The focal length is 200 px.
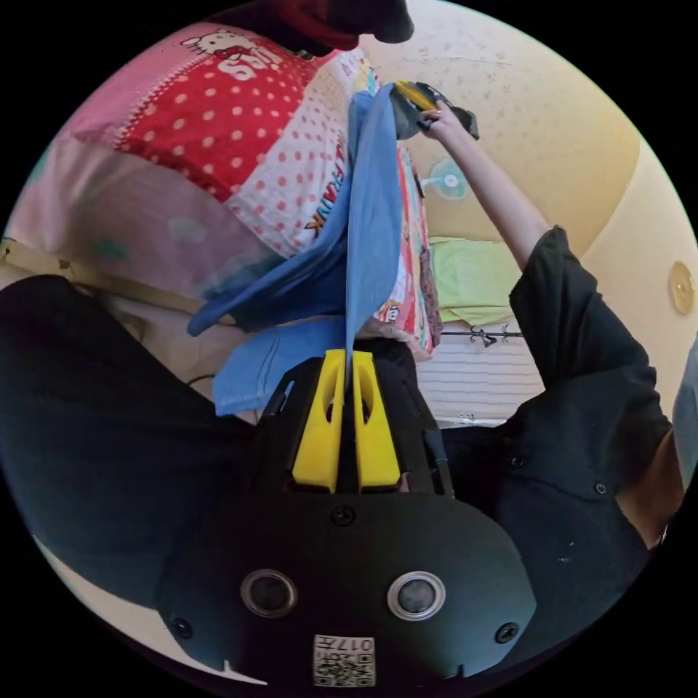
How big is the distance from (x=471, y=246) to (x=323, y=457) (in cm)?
256.3

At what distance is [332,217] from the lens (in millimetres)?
183

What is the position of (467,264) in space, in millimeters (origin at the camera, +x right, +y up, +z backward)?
(1228, 995, -1879)

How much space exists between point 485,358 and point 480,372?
0.166m

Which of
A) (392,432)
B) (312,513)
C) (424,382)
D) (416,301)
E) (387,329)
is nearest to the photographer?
(312,513)

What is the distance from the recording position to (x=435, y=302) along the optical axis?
1073 millimetres

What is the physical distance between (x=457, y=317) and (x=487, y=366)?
0.663m

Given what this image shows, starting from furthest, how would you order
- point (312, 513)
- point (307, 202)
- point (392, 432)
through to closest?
point (307, 202)
point (392, 432)
point (312, 513)

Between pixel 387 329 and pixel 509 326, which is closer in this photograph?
pixel 387 329

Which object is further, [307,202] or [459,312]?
[459,312]

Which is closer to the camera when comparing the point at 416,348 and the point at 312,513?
the point at 312,513

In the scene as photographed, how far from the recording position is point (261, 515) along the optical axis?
0.044 m

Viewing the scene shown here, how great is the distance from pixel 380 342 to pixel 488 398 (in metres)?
2.110

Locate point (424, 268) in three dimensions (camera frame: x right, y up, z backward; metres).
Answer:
(0.347, 0.425, -0.903)

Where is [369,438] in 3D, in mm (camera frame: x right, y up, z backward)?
(6, -31, -73)

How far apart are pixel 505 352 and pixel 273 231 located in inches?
100.04

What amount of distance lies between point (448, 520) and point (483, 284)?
237.8cm

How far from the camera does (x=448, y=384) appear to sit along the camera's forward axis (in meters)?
2.298

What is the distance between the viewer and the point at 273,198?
129 mm

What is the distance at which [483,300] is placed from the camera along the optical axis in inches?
72.29

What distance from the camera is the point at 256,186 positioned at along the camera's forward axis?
0.367 feet

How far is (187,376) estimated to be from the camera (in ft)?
1.699

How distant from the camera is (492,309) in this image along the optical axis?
1840 millimetres
